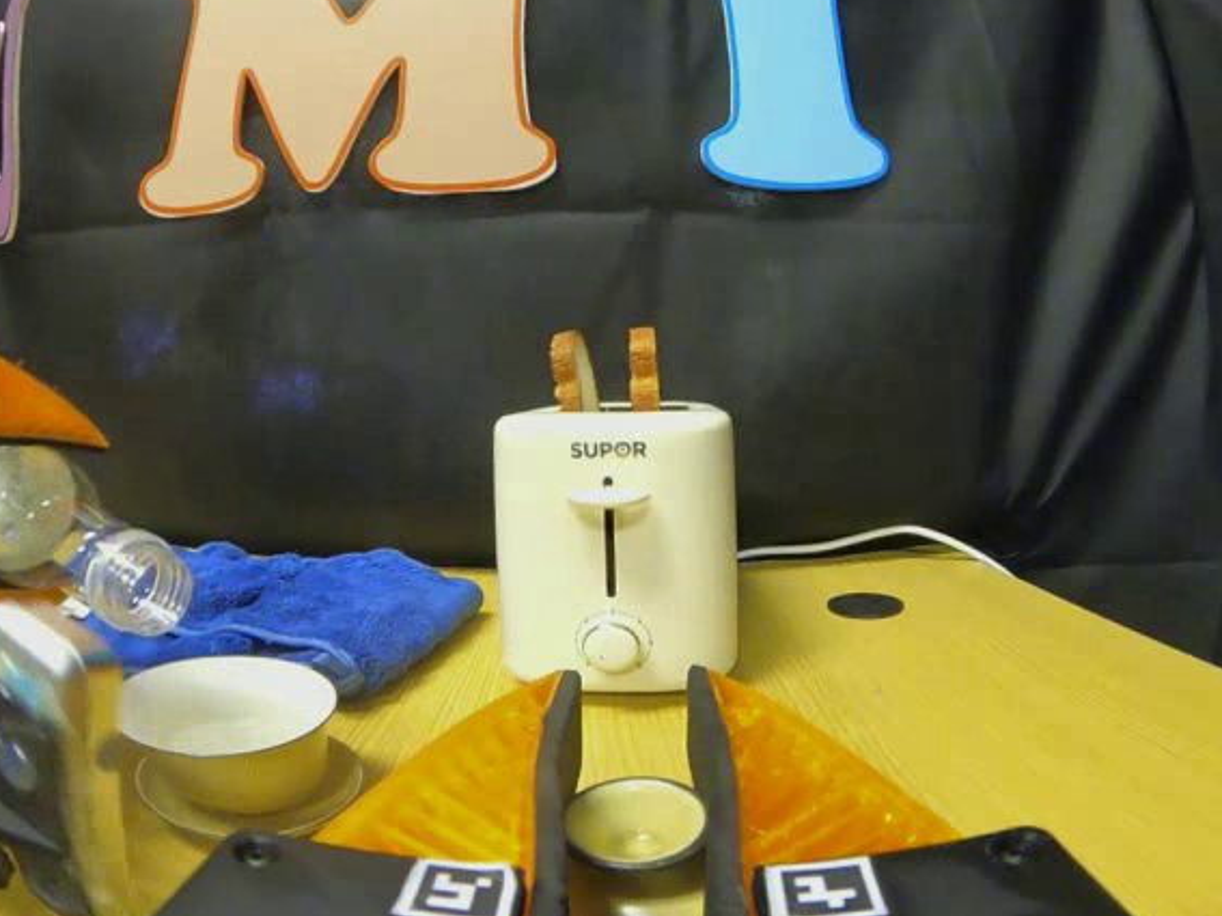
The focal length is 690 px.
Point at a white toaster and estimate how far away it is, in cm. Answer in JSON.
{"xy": [615, 477], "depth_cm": 33.5}
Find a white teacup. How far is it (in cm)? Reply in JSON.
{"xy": [223, 714], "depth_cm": 20.0}
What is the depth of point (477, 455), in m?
0.575
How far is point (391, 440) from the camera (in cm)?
56.7
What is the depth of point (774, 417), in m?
0.580
